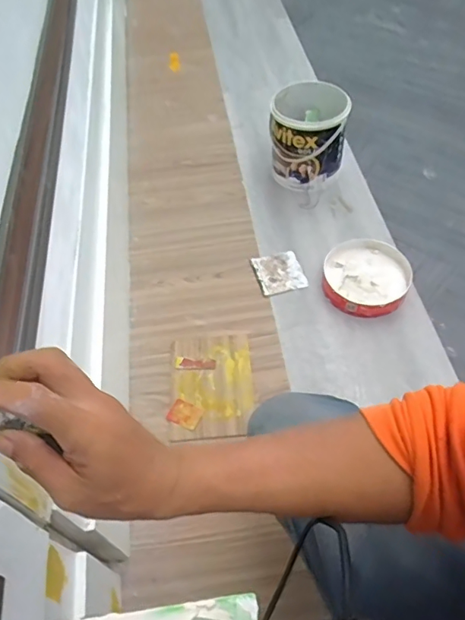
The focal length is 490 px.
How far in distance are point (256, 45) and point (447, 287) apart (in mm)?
1173

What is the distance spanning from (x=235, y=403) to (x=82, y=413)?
587mm

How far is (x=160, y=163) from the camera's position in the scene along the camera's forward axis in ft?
4.351

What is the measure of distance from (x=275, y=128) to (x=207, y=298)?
437mm

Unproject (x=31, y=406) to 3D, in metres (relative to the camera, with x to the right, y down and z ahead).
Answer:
(-0.120, 0.057, 0.292)

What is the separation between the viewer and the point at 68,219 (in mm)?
756

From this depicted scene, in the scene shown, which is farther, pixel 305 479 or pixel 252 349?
pixel 252 349

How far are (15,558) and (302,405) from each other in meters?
0.359

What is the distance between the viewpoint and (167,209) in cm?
123.2

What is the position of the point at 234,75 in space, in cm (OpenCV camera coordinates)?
(0.6, -74.2, 155.0)

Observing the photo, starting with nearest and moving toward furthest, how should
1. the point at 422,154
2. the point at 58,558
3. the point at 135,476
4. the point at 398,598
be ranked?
the point at 135,476 < the point at 398,598 < the point at 58,558 < the point at 422,154

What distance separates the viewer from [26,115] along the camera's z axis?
0.604 meters

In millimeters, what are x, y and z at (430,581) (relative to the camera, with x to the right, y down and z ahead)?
(177, 243, 439)

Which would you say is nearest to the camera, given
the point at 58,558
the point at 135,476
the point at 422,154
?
the point at 135,476

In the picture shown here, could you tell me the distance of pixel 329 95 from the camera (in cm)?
115.4

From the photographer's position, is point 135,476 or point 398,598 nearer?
point 135,476

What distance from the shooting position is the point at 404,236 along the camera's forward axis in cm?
110.8

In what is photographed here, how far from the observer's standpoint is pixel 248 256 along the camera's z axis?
1.106 meters

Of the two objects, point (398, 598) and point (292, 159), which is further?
point (292, 159)

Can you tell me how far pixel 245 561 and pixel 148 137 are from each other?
109.9 centimetres

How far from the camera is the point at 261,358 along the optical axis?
943mm

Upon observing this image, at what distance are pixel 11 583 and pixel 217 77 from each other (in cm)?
152.2

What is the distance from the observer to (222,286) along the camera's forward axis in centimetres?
105.2
